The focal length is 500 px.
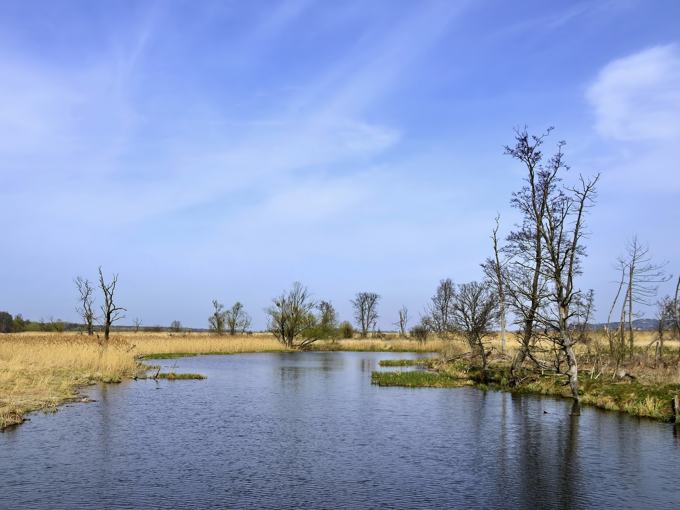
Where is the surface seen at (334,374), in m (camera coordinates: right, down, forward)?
(-0.40, 8.69, 36.06)

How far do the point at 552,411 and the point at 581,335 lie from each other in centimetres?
765

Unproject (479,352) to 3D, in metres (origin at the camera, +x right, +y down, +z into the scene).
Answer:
(9.68, 6.78, 34.96)

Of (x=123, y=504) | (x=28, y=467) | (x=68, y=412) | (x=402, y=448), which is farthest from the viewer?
(x=68, y=412)

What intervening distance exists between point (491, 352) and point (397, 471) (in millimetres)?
27188

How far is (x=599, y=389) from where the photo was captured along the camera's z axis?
76.4ft

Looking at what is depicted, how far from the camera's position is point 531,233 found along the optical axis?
88.2 ft

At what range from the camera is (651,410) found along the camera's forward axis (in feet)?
64.2

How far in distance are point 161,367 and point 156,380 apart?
912cm

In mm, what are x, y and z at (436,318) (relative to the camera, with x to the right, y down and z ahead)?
(10987, 7269, 57037)

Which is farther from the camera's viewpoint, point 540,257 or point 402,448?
point 540,257

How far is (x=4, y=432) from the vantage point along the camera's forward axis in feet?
49.0

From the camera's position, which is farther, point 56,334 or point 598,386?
point 56,334

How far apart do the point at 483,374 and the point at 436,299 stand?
155 feet

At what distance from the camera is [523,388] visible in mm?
27910

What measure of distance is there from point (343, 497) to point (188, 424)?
28.3 feet

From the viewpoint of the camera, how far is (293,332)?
7246 centimetres

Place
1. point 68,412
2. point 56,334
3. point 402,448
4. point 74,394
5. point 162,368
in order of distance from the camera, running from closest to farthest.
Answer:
point 402,448 < point 68,412 < point 74,394 < point 162,368 < point 56,334

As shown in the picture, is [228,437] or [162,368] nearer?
[228,437]

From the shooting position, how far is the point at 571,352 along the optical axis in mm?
22317

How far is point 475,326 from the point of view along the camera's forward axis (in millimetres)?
30043

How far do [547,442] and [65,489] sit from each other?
13254mm

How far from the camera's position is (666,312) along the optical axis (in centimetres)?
3238
